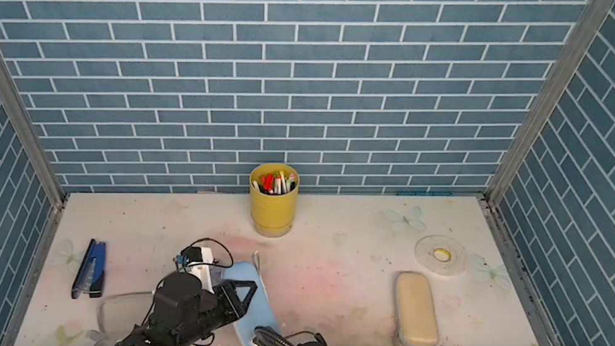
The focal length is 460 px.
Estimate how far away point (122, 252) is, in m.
1.111
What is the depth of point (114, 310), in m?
0.976
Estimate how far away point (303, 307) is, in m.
1.016
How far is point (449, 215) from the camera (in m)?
1.219
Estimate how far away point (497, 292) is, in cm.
107.7
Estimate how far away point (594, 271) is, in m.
0.903
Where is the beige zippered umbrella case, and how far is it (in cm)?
(414, 312), 97.3 cm
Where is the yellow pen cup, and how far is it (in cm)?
(275, 219), 112.0 cm
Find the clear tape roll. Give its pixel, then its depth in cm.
(439, 254), 111.6 cm
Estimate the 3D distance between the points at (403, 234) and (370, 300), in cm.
23.4
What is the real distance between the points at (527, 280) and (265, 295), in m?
0.711
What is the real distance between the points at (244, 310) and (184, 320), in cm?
13.4
